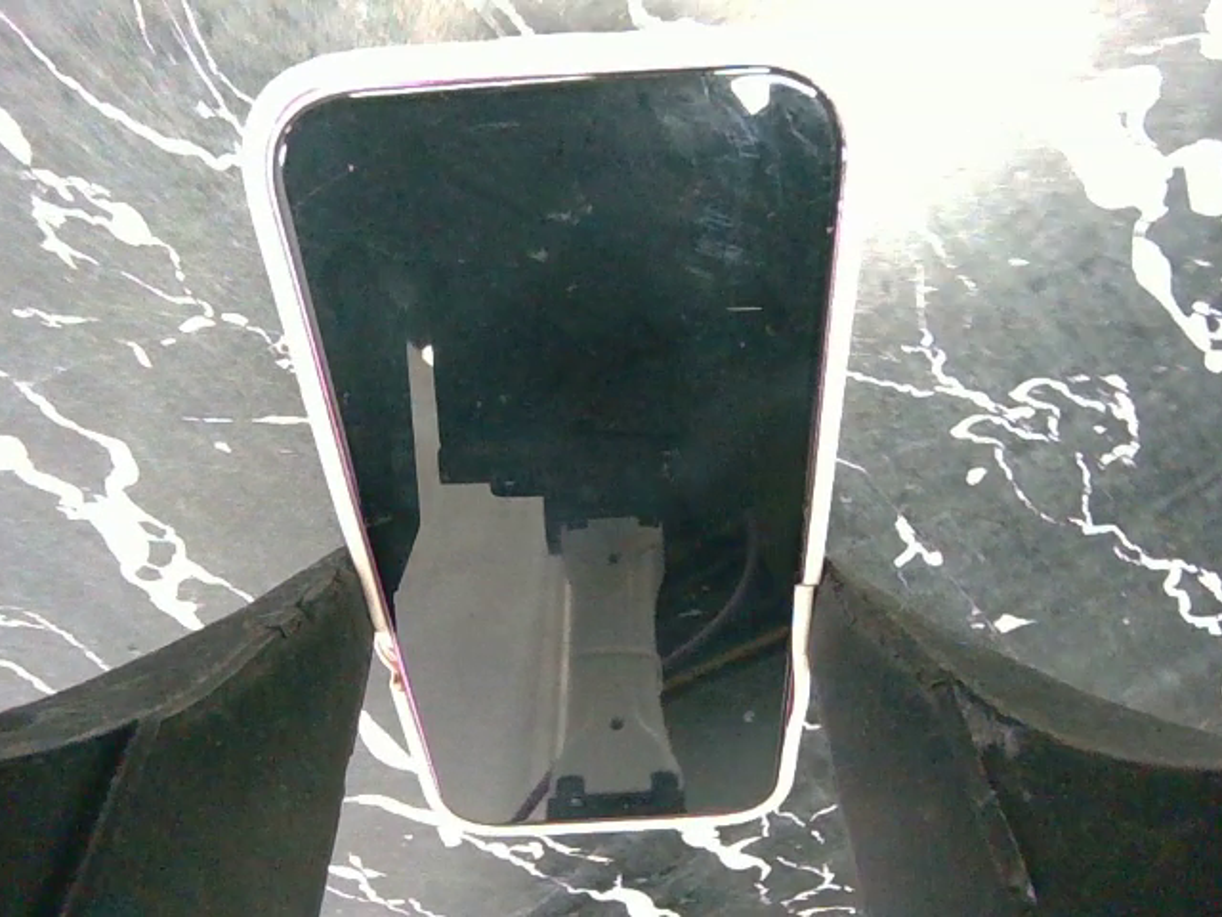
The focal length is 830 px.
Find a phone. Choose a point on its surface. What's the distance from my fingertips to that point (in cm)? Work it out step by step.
Where the fingertips would meet: pixel (590, 565), depth ~ 14.9 cm
Phone: pixel (560, 247), depth ~ 10.2 cm
Ahead = object depth - fingertip depth = 10.2 - 14.9 = -4.7 cm
Right of the fingertips ~ -0.3 cm
Down from the fingertips ~ -4.5 cm
Straight-line distance = sqrt(ahead**2 + right**2 + down**2) = sqrt((-4.7)**2 + (-0.3)**2 + (-4.5)**2) = 6.5 cm
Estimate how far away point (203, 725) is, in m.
0.08
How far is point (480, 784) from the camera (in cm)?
16.7
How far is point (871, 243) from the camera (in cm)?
14.5
